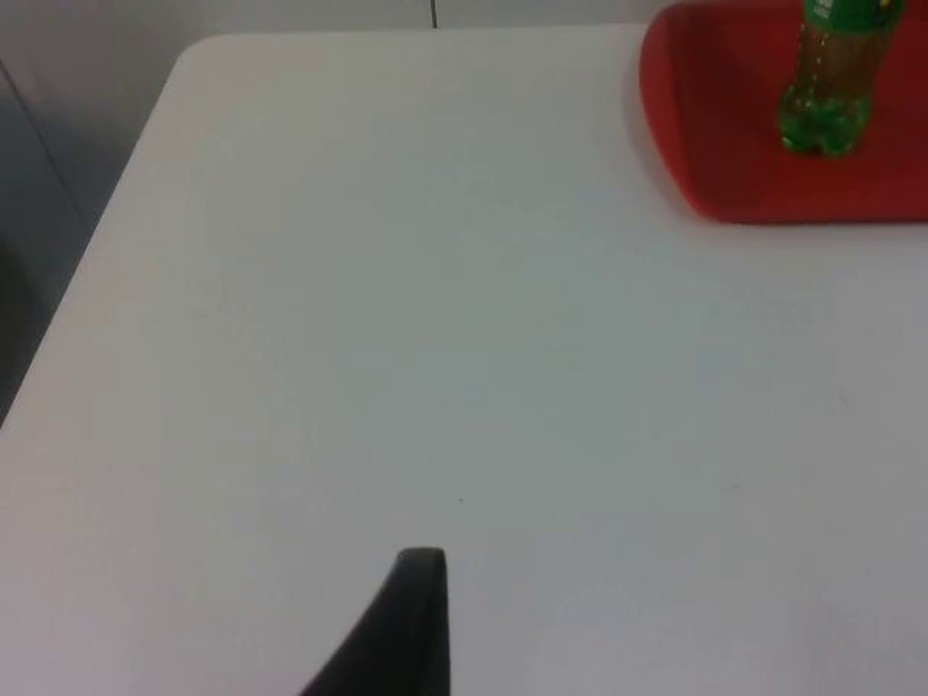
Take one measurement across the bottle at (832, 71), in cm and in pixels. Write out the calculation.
Physical span ≈ 4.8 cm
Endpoints: (797, 62), (871, 81)
Span in pixels = sqrt((871 - 797)^2 + (81 - 62)^2) = 76 px
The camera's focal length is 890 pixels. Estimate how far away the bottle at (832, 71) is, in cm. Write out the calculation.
Distance = focal length * physical span / span in pixels = 890 * 4.8 / 76 = 56.2 cm
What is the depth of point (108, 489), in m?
0.471
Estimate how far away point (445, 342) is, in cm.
52.3
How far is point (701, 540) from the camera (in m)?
0.433
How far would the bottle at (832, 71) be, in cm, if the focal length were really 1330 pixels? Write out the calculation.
Distance = focal length * physical span / span in pixels = 1330 * 4.8 / 76 = 84.0 cm
